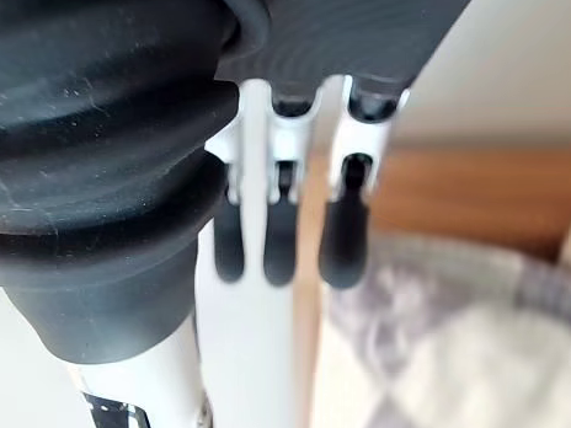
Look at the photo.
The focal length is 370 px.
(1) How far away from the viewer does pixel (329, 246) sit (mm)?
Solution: approximately 139 mm
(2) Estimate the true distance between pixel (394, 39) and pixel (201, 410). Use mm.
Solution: approximately 100 mm
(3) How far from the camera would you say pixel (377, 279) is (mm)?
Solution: approximately 349 mm
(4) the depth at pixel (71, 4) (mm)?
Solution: approximately 43 mm
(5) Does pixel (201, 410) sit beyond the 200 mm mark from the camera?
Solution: no
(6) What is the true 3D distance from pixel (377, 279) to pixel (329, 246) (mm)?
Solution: approximately 225 mm
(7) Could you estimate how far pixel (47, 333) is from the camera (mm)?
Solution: approximately 70 mm
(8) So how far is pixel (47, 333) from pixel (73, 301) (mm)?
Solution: approximately 12 mm
